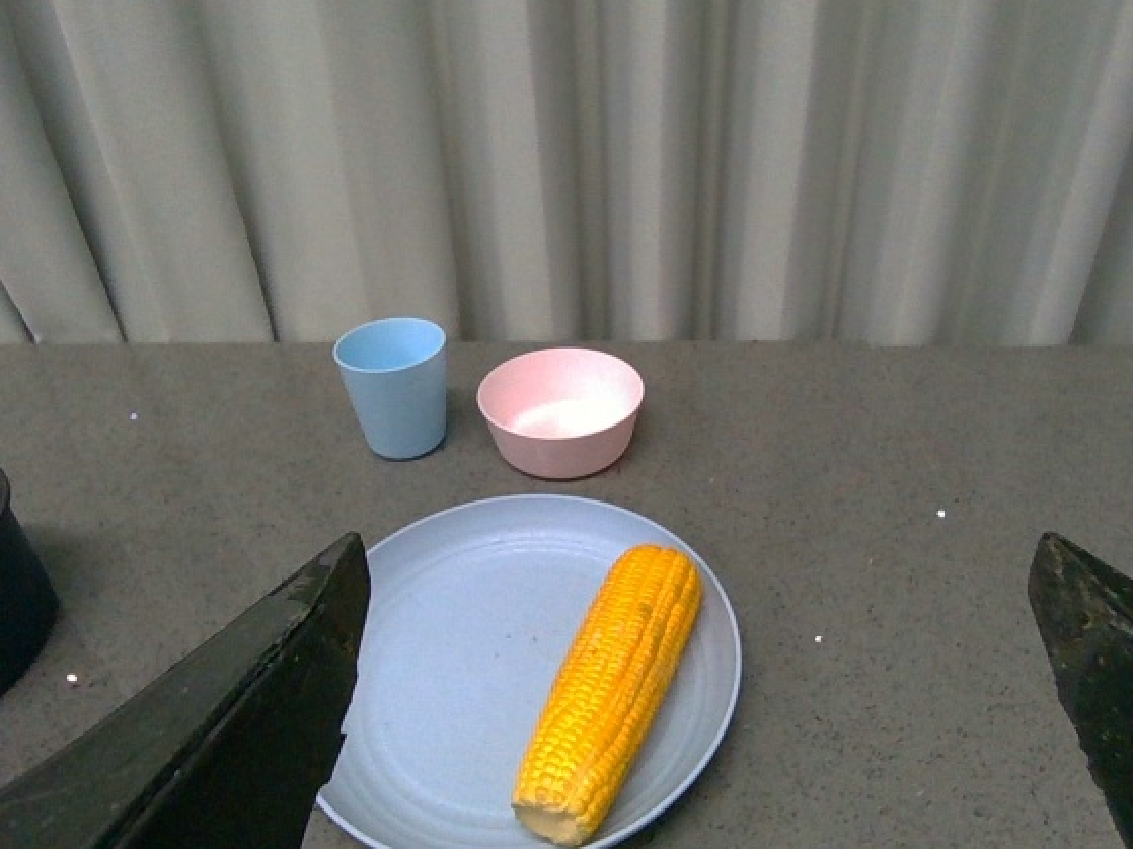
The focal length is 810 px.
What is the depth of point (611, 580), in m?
0.415
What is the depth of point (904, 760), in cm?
37.4
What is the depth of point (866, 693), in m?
0.406
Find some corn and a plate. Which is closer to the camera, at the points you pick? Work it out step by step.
Corn: pixel (623, 657), depth ≈ 36.8 cm
Plate: pixel (487, 584), depth ≈ 46.7 cm
Compare the depths: 36.8 < 46.7
Closer: corn
